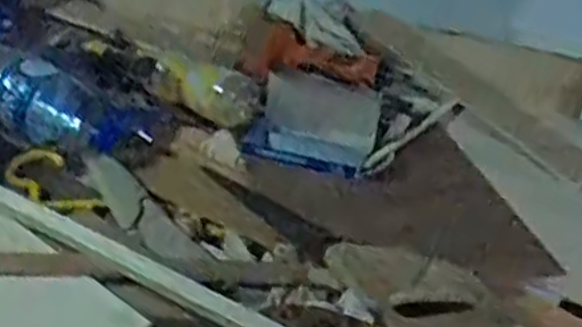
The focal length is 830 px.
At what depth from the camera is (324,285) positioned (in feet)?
2.38

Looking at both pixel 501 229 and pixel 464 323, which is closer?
pixel 464 323

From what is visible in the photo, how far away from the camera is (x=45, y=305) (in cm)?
69.5

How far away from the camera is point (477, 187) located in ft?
3.00

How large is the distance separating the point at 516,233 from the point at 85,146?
0.48 metres

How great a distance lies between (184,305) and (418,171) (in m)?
0.35

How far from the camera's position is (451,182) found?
91.9cm

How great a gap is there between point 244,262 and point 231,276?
1.7 cm

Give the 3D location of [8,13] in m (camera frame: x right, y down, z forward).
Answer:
(-0.451, -0.239, 1.309)

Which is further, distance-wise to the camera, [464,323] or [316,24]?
[316,24]

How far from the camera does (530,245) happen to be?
2.804 feet

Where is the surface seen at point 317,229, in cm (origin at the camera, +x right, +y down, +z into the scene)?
(2.5, 6.4, 80.0)

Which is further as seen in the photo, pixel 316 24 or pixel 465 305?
pixel 316 24

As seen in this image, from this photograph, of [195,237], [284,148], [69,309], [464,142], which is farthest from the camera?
[464,142]

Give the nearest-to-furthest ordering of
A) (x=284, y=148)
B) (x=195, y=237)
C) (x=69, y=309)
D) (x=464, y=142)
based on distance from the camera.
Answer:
(x=69, y=309), (x=195, y=237), (x=284, y=148), (x=464, y=142)

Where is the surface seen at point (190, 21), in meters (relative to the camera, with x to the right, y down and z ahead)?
(-0.155, -0.218, 1.264)

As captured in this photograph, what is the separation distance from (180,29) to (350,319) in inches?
29.38

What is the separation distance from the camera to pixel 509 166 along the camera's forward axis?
39.22 inches

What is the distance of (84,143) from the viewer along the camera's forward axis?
0.93m

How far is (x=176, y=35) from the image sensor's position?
129.7 centimetres

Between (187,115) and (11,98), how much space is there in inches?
8.07

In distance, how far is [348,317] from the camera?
660mm

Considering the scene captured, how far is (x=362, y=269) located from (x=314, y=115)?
320 millimetres
